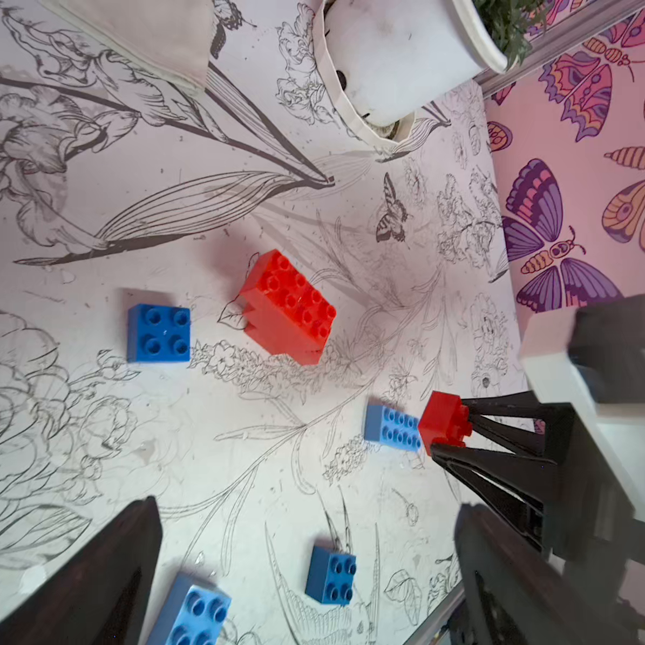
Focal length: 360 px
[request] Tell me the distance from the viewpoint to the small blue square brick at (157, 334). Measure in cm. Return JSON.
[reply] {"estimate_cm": 21.3}
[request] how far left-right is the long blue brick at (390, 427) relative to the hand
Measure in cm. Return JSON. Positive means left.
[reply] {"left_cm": -7.6}
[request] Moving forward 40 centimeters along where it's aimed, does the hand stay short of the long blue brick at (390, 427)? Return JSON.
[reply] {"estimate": false}
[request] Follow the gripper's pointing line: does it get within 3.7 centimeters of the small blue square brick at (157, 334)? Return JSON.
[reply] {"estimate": false}
